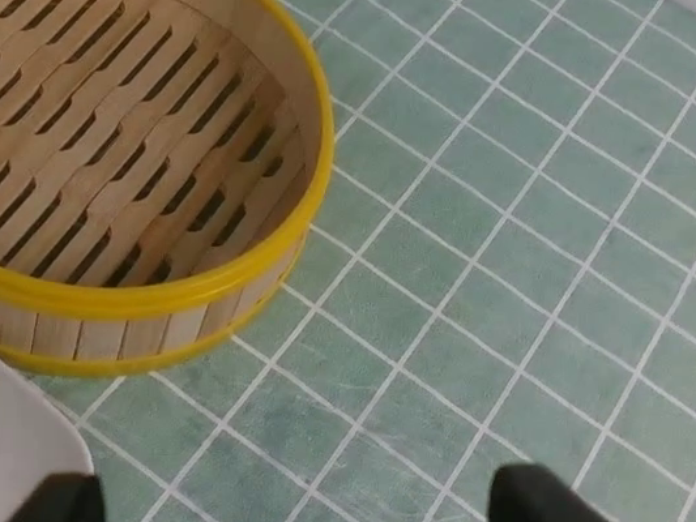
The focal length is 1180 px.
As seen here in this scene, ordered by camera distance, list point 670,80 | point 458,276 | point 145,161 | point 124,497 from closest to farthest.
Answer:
point 124,497
point 145,161
point 458,276
point 670,80

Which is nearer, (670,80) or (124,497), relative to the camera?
(124,497)

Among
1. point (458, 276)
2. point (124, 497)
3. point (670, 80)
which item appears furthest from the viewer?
point (670, 80)

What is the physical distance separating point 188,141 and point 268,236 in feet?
0.306

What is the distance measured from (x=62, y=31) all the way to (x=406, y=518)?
29.3 cm

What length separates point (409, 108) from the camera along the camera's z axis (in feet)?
2.181

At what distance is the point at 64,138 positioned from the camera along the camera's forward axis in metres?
0.553

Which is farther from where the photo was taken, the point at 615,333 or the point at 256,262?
the point at 615,333

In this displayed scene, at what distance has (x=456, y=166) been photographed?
0.651 metres

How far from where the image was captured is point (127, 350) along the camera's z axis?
50.5 centimetres

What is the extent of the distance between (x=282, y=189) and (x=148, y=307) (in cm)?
11.2

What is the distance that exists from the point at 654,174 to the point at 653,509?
0.684 ft

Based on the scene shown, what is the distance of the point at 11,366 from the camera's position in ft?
1.672

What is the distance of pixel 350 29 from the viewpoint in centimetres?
68.7

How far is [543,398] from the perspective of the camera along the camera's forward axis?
58.4 cm

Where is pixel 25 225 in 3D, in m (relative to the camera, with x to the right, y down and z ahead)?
(-0.145, -0.016, 0.522)

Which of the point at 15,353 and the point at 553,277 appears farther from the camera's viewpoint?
the point at 553,277

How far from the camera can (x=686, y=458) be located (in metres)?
0.588

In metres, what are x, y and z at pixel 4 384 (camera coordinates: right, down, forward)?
(-0.142, 0.051, 0.482)

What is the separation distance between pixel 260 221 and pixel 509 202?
6.22 inches

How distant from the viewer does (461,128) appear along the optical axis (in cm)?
66.8

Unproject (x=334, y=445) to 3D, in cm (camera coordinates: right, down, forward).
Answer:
(-0.6, 8.4, 53.7)

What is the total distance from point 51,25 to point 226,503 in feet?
0.845
